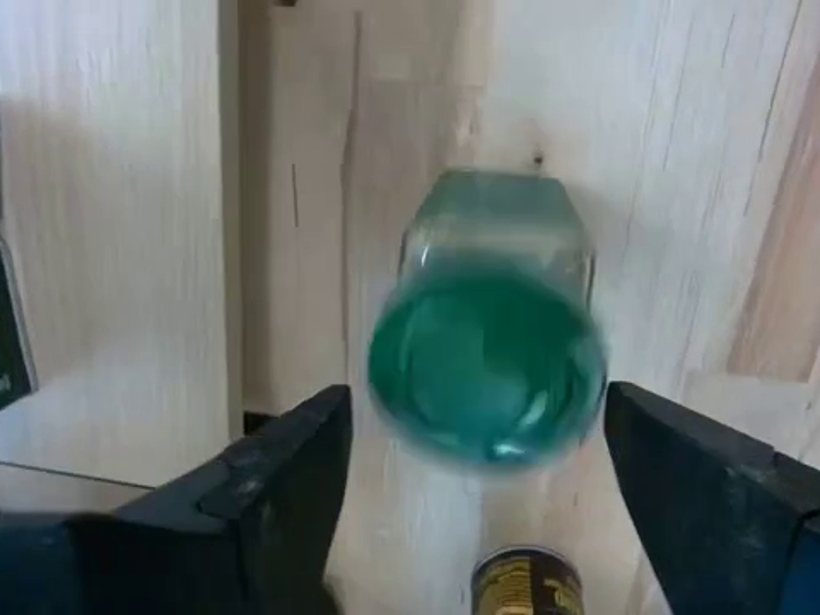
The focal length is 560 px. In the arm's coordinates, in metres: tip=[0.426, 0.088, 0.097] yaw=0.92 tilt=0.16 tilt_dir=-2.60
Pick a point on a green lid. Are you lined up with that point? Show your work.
Green lid: pixel (487, 361)
Spot straight below the gripper: (484, 408)
Error right in the picture ≈ 0.001 m
Error up in the picture ≈ 0.012 m
Picture right, in the arm's axes = (cos(yaw), sin(yaw)) = (cos(0.92), sin(0.92)) = (0.606, 0.796)
Picture up, in the arm's axes = (-sin(yaw), cos(yaw)) = (-0.796, 0.606)
Move = error right × picture right + error up × picture up = 0.001 × (0.606, 0.796) + 0.012 × (-0.796, 0.606) = (-0.009, 0.008) m
Goal = tip + move = (0.426, 0.088) + (-0.009, 0.008) = (0.417, 0.096) m
Length of the move = √((-0.009)² + 0.008²) = 0.012 m
Lined up (within 0.02 m)? 0.012 < 0.02, so yes
